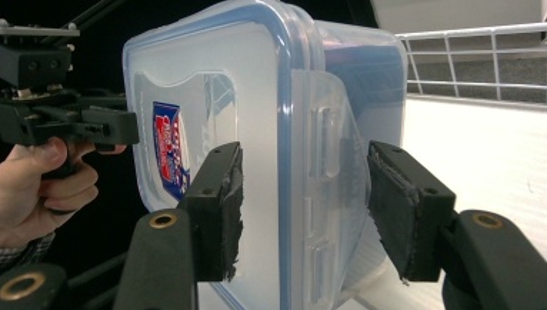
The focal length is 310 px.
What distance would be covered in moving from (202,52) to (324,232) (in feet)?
0.345

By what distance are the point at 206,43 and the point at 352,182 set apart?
0.299 feet

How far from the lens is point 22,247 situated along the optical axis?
1.013ft

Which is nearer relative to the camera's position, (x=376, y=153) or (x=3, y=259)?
(x=376, y=153)

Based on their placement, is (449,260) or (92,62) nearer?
(449,260)

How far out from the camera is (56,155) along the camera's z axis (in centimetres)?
23.8

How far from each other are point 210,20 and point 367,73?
6.7cm

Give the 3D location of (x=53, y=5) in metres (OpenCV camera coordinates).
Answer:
(-0.665, -0.454, 0.932)

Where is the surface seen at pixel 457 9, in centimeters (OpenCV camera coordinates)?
(87.7, -69.4, 143.9)

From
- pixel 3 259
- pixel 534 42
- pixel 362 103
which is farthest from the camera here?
pixel 534 42

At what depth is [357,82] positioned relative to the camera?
111 mm

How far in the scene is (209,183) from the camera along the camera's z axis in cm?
7.8

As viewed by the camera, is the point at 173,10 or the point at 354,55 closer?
the point at 354,55

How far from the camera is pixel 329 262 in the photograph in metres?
0.105

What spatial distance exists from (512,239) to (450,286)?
17 mm

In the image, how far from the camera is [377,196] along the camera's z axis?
9.3cm

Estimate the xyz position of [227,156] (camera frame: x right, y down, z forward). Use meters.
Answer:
(-0.014, 0.000, 0.094)

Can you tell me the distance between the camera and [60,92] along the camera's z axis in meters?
0.269

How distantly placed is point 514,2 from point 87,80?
5.608 ft

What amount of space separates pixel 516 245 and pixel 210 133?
136 millimetres

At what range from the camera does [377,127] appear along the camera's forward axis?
5.05 inches

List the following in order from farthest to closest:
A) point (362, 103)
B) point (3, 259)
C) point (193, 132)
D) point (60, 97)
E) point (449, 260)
1. point (3, 259)
2. point (60, 97)
3. point (193, 132)
4. point (362, 103)
5. point (449, 260)

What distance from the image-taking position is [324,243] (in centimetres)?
10.0
